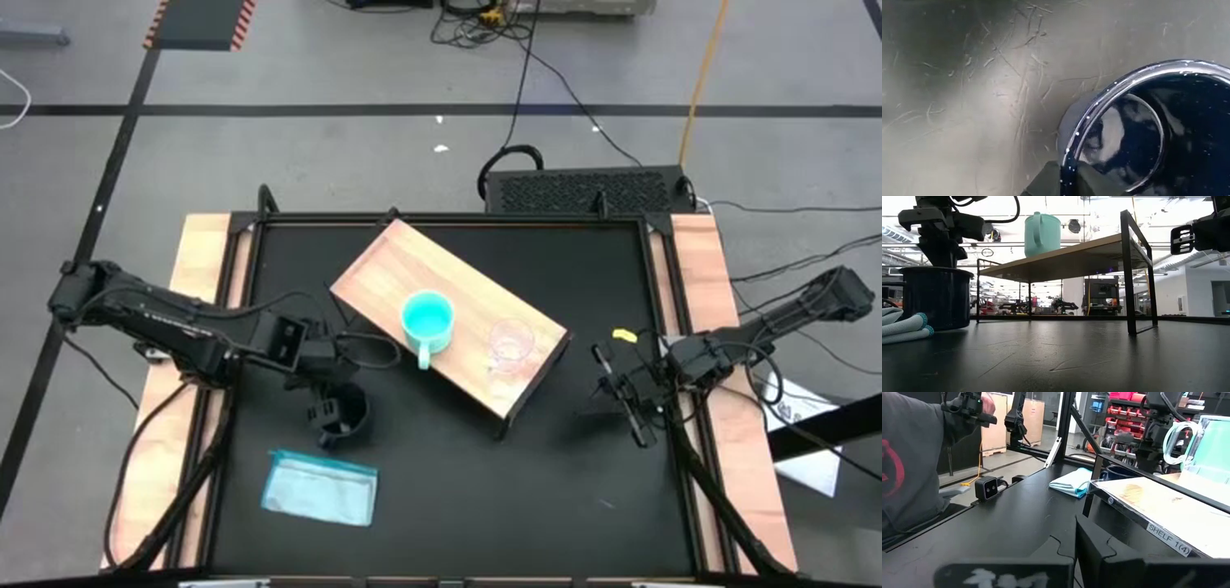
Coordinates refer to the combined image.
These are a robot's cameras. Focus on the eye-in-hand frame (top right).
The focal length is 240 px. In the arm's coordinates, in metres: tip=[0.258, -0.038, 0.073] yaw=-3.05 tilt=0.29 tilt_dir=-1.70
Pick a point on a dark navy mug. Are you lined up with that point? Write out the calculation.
Dark navy mug: at (1176, 144)
Where the gripper would land: (1052, 149)
Error right in the image ≈ 0.081 m
Error up in the image ≈ 0.007 m
Image right, in the arm's axes = (cos(yaw), sin(yaw)) = (cos(-3.05), sin(-3.05)) = (-0.996, -0.091)
Image up, in the arm's axes = (-sin(yaw), cos(yaw)) = (0.091, -0.996)
Move = error right · image right + error up · image up = 0.081 · (-0.996, -0.091) + 0.007 · (0.091, -0.996) = (-0.080, -0.014) m
New position = tip + move = (0.258, -0.038) + (-0.080, -0.014) = (0.178, -0.052) m
Distance to move = √((-0.080)² + (-0.014)²) = 0.081 m
Lined up (within 0.02 m)? 0.081 ≥ 0.02, so no
